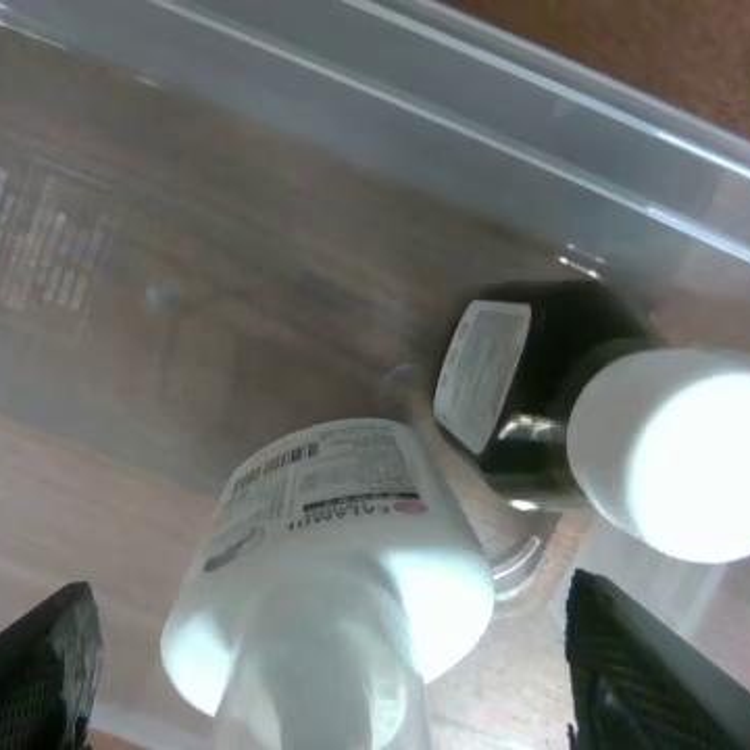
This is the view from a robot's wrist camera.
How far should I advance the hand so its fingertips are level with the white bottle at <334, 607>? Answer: 0.5 inches
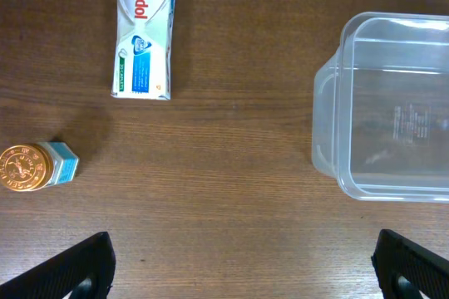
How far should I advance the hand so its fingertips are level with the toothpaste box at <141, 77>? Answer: 6.9 inches
